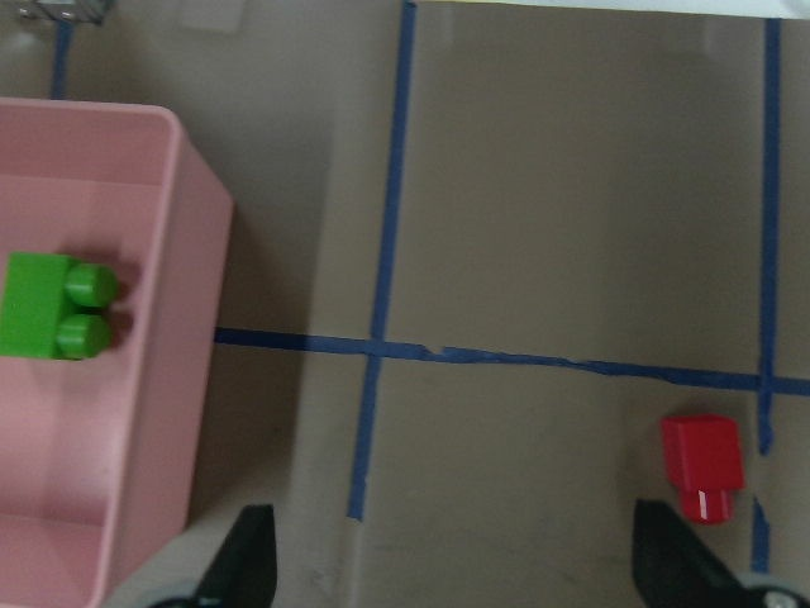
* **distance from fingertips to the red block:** 8.7 inches
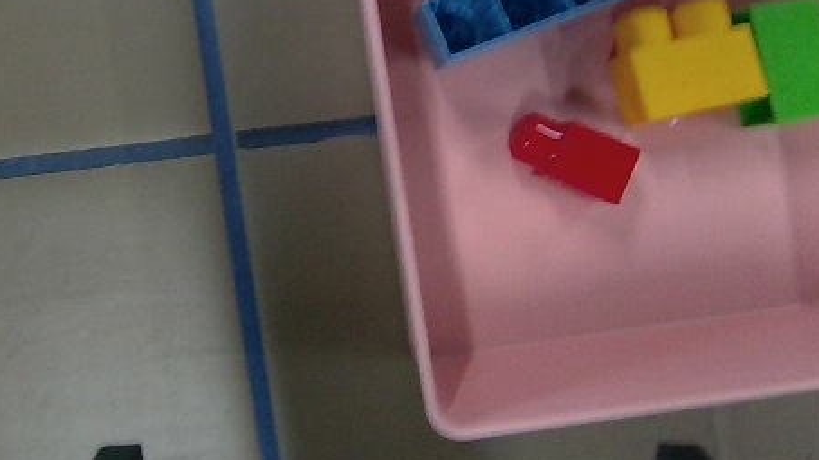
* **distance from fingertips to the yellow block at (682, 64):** 12.4 inches
